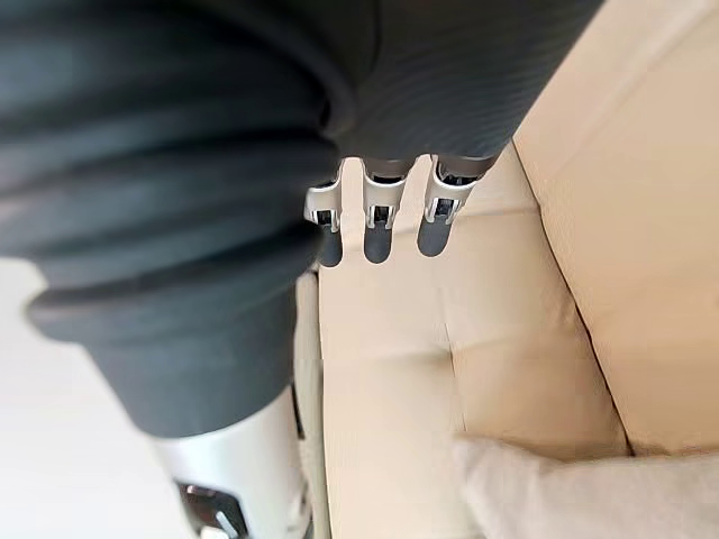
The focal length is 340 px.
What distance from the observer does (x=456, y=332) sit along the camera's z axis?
47.2 centimetres

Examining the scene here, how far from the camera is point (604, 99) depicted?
355mm

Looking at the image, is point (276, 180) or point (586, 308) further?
point (586, 308)

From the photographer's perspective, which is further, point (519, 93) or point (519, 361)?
point (519, 361)

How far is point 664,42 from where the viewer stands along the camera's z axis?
0.29 m

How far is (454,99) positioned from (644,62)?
38.7cm

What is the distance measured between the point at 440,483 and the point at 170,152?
1.513ft

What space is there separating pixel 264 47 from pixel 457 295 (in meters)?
0.48

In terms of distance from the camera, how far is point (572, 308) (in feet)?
1.45

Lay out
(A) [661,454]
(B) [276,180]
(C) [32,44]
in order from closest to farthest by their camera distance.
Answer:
1. (C) [32,44]
2. (B) [276,180]
3. (A) [661,454]

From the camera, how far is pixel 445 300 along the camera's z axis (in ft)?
1.62

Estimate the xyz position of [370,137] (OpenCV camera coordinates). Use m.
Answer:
(0.004, -0.031, 0.073)

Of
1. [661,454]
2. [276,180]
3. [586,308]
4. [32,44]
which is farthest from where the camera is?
[586,308]

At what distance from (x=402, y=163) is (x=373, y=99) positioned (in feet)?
0.22

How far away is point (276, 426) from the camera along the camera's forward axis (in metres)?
0.07

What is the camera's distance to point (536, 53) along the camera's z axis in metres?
0.06

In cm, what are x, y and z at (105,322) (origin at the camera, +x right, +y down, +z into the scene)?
(-3.6, 0.6, 5.0)

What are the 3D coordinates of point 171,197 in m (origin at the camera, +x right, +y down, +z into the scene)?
(-0.023, -0.011, 0.043)

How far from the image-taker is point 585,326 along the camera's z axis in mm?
429

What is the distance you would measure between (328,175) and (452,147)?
0.04 metres

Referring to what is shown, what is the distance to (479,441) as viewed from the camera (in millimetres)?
405

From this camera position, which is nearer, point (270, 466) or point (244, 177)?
point (244, 177)

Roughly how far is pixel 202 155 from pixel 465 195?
0.12 m
